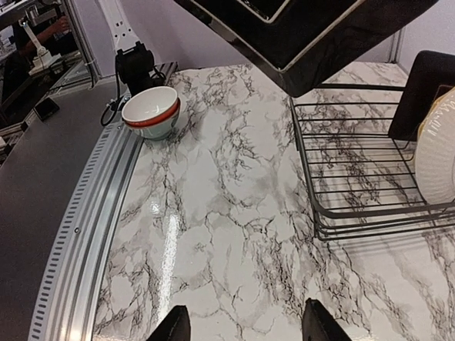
1. Would tapping the dish rack located at (363, 192) from the left move it closer to the middle of the image?
no
2. Swinging the camera to the right, is the white bowl located at (454, 152) lost from view earlier or later than the middle of the current shot?
later
